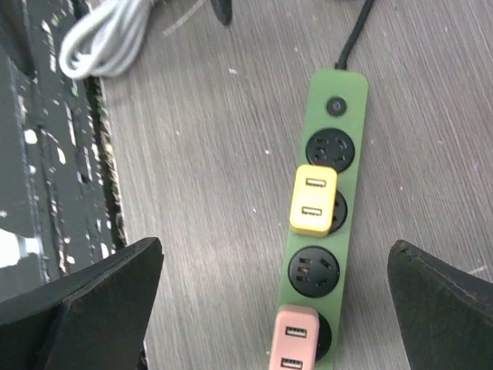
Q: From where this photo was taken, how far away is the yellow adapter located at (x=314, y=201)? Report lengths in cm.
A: ~23.9 centimetres
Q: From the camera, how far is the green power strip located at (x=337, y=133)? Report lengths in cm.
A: ~29.2 centimetres
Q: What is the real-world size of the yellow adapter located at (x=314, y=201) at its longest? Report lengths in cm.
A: ~4.2 centimetres
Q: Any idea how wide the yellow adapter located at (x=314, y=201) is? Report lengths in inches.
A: ~1.0 inches
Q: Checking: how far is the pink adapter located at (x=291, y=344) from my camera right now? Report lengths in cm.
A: ~22.6 centimetres
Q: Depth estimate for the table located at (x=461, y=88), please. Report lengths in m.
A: ~0.327 metres
